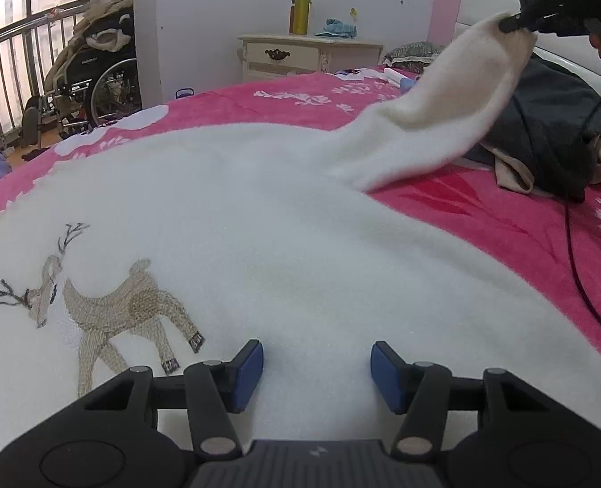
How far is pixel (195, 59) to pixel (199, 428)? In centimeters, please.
Approx. 165.6 centimeters

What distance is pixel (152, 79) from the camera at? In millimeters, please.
Approx. 1361 millimeters

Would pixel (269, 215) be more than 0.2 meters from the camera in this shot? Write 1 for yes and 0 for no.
1

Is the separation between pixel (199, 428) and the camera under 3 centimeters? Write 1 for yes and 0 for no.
0

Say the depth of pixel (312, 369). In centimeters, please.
Approx. 15.5 centimeters

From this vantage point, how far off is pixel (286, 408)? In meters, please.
Approx. 0.138 meters

